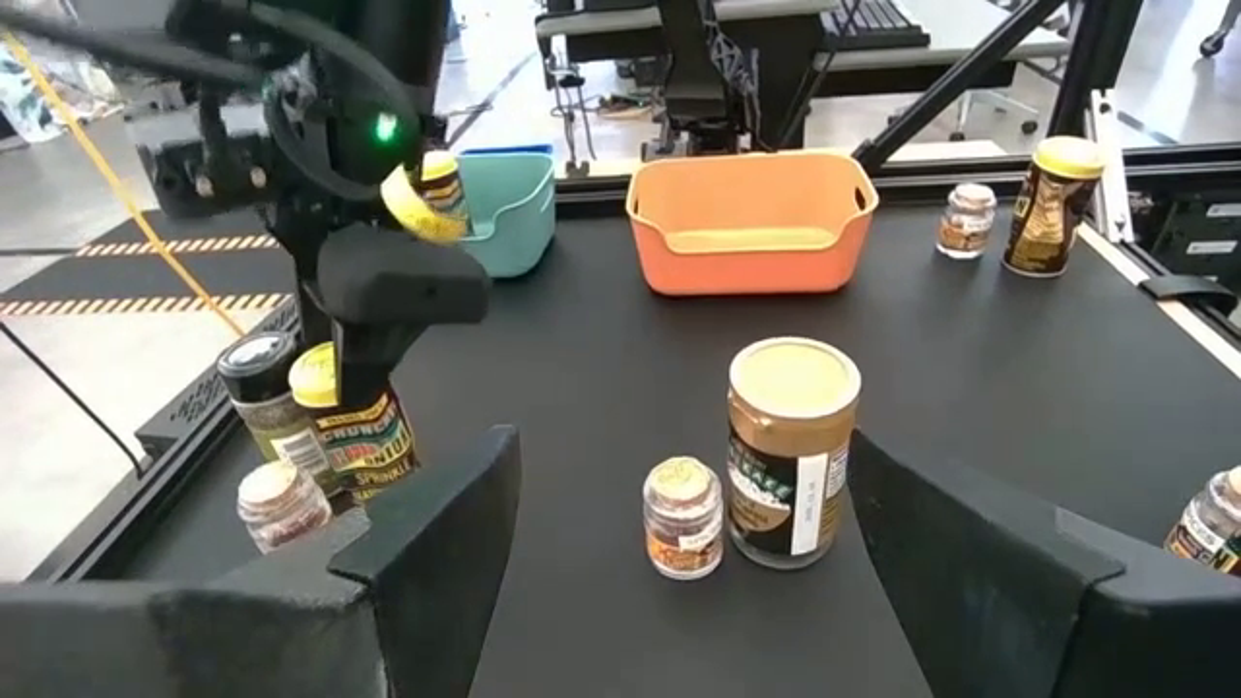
Taking the dark-lidded jar seen at (253,365) as the fixed target, in which direction, right or left, must the tan-lidded jar seen at (795,379) travel within the frame? left
Relative to the yellow-lidded jar seen at (369,435), which way is the tiny jar seen at (683,503) in the photo: right or left? right
Does the tiny jar seen at (683,503) need to move down or up in the image so that it reaches the dark-lidded jar seen at (253,365)? up
When the tiny jar seen at (683,503) is moved to the tan-lidded jar seen at (795,379), is the motion up or down in the image? up
The tiny jar seen at (683,503) narrower than 0.02 m? (Y/N) N.
